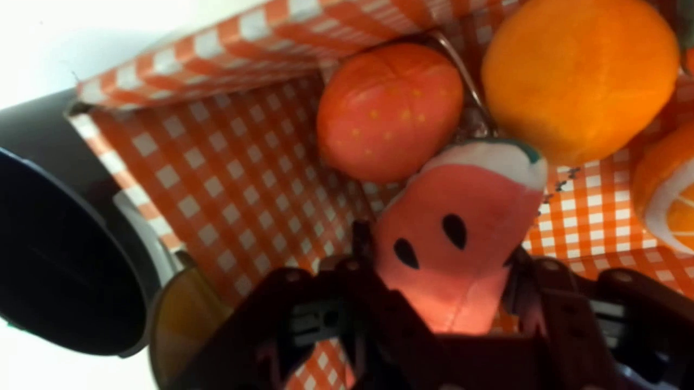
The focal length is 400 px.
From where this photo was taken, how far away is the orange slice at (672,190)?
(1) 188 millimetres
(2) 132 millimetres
2

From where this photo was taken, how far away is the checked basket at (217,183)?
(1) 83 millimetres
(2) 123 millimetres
2

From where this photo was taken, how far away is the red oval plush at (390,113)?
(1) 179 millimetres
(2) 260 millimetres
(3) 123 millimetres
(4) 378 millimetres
3

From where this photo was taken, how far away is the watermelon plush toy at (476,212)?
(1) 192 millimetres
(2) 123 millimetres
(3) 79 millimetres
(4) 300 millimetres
2

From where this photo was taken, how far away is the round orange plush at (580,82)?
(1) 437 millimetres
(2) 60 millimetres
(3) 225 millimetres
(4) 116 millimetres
4

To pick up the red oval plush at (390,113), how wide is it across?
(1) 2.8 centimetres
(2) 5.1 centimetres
2

